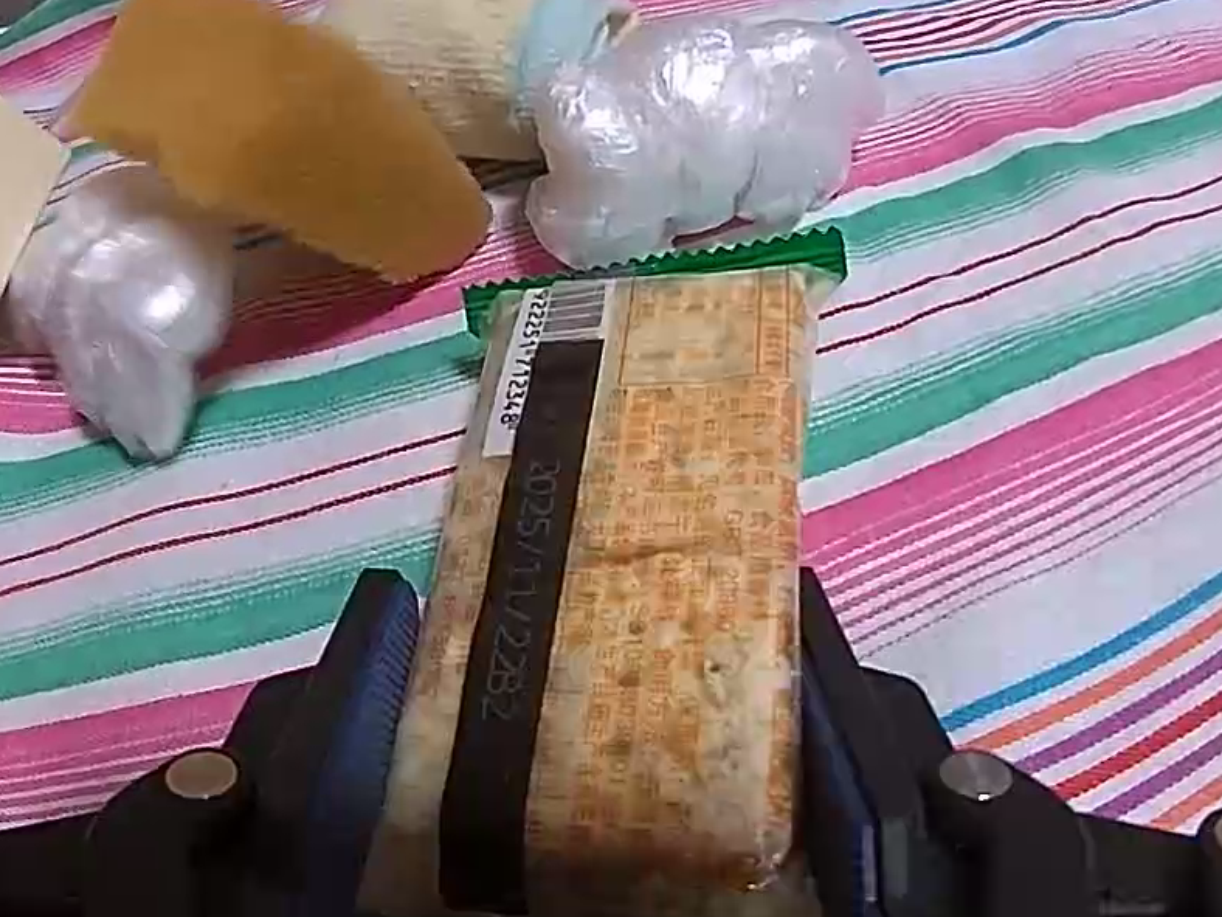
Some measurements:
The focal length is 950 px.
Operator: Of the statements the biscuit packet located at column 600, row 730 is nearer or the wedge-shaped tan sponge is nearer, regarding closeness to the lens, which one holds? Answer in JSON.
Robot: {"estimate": "the biscuit packet is nearer"}
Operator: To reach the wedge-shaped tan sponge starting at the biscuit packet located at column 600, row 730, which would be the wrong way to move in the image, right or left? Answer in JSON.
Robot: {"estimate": "right"}
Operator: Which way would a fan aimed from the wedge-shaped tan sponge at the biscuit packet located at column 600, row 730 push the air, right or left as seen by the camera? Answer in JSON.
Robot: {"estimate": "right"}
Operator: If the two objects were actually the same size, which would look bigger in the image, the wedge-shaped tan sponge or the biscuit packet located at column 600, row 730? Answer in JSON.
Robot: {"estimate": "the biscuit packet"}
